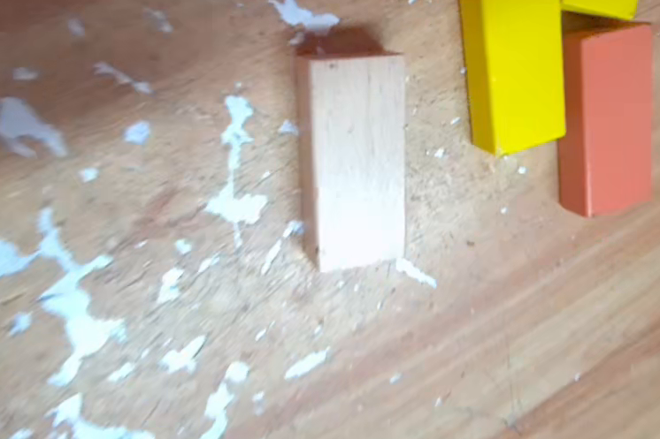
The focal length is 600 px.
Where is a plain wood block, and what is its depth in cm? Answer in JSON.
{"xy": [349, 89], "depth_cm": 16.7}
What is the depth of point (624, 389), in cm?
25.7
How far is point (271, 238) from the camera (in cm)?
18.4
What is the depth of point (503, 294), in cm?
22.2
